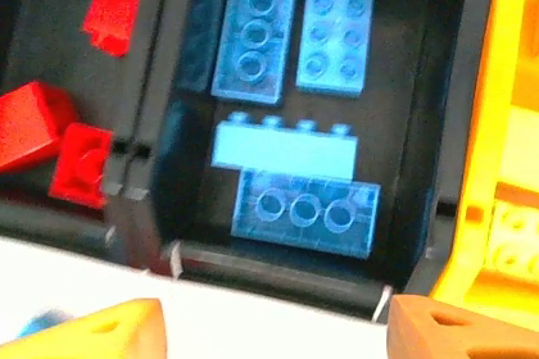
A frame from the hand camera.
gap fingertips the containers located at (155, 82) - 12 cm
